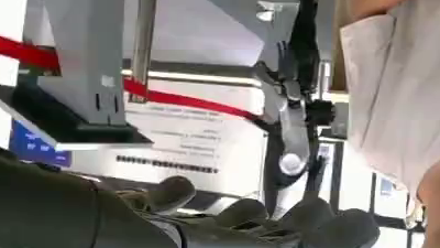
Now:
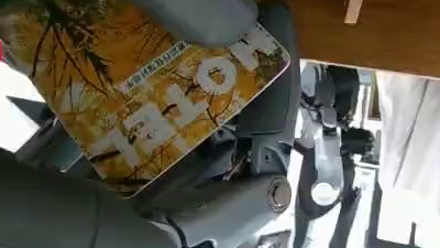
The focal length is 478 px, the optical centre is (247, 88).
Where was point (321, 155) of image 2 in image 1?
[287, 127]
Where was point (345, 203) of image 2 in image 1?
[311, 173]
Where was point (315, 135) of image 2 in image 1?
[280, 107]
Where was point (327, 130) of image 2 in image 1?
[291, 103]
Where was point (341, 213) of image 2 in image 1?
[307, 183]
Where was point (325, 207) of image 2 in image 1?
[293, 177]
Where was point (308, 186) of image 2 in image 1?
[276, 159]
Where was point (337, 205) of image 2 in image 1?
[304, 175]
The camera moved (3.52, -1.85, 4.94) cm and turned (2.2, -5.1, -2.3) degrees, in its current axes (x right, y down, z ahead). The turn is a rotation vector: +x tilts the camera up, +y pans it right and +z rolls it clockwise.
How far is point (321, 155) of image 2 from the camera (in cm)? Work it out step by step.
Same point in image 1: (287, 127)
Lens distortion: small
Corrected for the turn = (287, 127) rotated by (-2.2, 5.1, 2.3) degrees = (329, 149)
Shift in x = 329 - 321 = 8 px, too small to triangulate
Depth: about 177.1 cm
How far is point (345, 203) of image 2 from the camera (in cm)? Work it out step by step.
Same point in image 1: (311, 173)
Lens distortion: small
Corrected for the turn = (311, 173) rotated by (-2.2, 5.1, 2.3) degrees = (352, 197)
Shift in x = 352 - 345 = 7 px, too small to triangulate
Depth: about 186.4 cm
